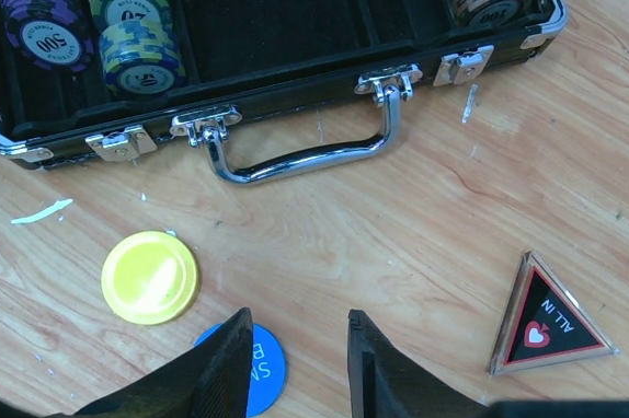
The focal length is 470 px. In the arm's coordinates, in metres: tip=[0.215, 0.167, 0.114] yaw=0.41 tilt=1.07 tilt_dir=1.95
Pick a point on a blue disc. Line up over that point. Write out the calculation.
Blue disc: at (269, 361)
Where the gripper would land: (299, 335)
Offset right in the image ≈ -0.016 m
Offset up in the image ≈ -0.014 m
Image right, in the arm's axes = (cos(yaw), sin(yaw)) = (cos(0.41), sin(0.41)) = (0.917, 0.399)
Image up, in the arm's axes = (-sin(yaw), cos(yaw)) = (-0.399, 0.917)
Move = offset right × image right + offset up × image up = -0.016 × (0.917, 0.399) + (-0.014) × (-0.399, 0.917) = (-0.009, -0.019) m
Goal = tip + move = (0.215, 0.167) + (-0.009, -0.019) = (0.206, 0.148) m
Distance to move = √((-0.009)² + (-0.019)²) = 0.021 m
Lined up before the move (within 0.02 m)? 0.021 ≥ 0.02, so no
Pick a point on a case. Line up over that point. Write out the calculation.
Case: at (408, 46)
Where the gripper would land: (299, 335)
Offset right in the image ≈ 0.052 m
Offset up in the image ≈ 0.141 m
Image right, in the arm's axes = (cos(yaw), sin(yaw)) = (cos(0.41), sin(0.41)) = (0.917, 0.399)
Image up, in the arm's axes = (-sin(yaw), cos(yaw)) = (-0.399, 0.917)
Move = offset right × image right + offset up × image up = 0.052 × (0.917, 0.399) + 0.141 × (-0.399, 0.917) = (-0.009, 0.150) m
Goal = tip + move = (0.215, 0.167) + (-0.009, 0.150) = (0.206, 0.317) m
Distance to move = √((-0.009)² + 0.150²) = 0.150 m
Lined up before the move (within 0.02 m)? 0.150 ≥ 0.02, so no
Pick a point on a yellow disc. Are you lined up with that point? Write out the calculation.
Yellow disc: at (149, 279)
Where the gripper would land: (299, 335)
Offset right in the image ≈ -0.079 m
Offset up in the image ≈ 0.028 m
Image right, in the arm's axes = (cos(yaw), sin(yaw)) = (cos(0.41), sin(0.41)) = (0.917, 0.399)
Image up, in the arm's axes = (-sin(yaw), cos(yaw)) = (-0.399, 0.917)
Move = offset right × image right + offset up × image up = -0.079 × (0.917, 0.399) + 0.028 × (-0.399, 0.917) = (-0.084, -0.006) m
Goal = tip + move = (0.215, 0.167) + (-0.084, -0.006) = (0.131, 0.161) m
Distance to move = √((-0.084)² + (-0.006)²) = 0.084 m
Lined up (within 0.02 m)? 0.084 ≥ 0.02, so no
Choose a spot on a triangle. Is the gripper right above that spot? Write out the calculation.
Triangle: at (549, 333)
Where the gripper would land: (299, 335)
Offset right in the image ≈ 0.133 m
Offset up in the image ≈ 0.000 m
Image right, in the arm's axes = (cos(yaw), sin(yaw)) = (cos(0.41), sin(0.41)) = (0.917, 0.399)
Image up, in the arm's axes = (-sin(yaw), cos(yaw)) = (-0.399, 0.917)
Move = offset right × image right + offset up × image up = 0.133 × (0.917, 0.399) + 0.000 × (-0.399, 0.917) = (0.122, 0.053) m
Goal = tip + move = (0.215, 0.167) + (0.122, 0.053) = (0.337, 0.220) m
Distance to move = √(0.122² + 0.053²) = 0.133 m
Lined up (within 0.02 m)? 0.133 ≥ 0.02, so no
